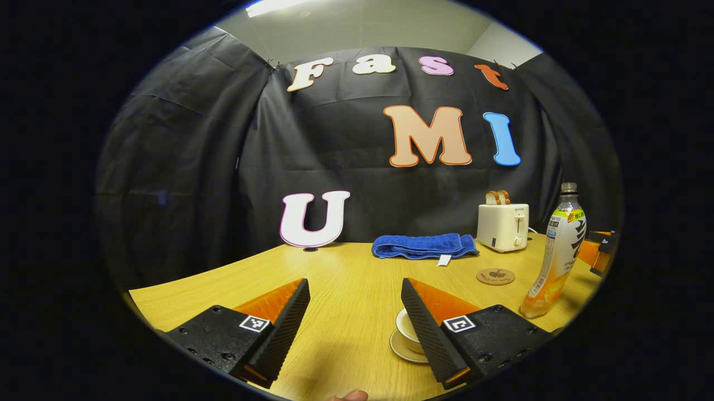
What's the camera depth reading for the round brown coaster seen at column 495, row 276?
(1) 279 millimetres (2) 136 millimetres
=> 1
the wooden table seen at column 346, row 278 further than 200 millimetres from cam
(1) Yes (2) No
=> 1
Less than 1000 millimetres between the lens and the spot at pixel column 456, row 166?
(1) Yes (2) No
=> 1
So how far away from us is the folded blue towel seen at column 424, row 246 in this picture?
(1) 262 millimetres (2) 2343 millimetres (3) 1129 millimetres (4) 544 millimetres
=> 4
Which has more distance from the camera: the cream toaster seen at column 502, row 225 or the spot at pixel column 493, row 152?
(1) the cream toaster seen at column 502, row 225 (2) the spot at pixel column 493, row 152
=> 2
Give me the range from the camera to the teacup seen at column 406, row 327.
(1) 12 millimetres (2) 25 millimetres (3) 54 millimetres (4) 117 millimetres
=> 4
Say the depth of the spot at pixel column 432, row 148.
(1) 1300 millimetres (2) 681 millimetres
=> 2
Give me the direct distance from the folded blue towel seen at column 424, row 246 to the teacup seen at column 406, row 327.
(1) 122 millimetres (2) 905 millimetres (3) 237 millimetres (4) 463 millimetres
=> 4
